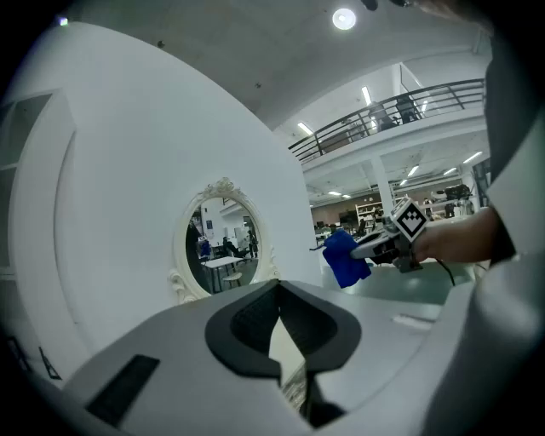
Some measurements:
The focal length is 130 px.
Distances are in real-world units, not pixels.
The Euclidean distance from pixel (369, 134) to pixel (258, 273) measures 366.6 centimetres.
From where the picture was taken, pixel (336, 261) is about 29.1 centimetres away.
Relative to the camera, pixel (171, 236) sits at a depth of 48.5 centimetres.
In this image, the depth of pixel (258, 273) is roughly 78.5 centimetres.
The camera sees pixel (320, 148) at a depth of 313.4 centimetres.
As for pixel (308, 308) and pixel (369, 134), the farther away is pixel (369, 134).
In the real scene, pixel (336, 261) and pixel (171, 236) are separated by 64.8 centimetres, point to point.
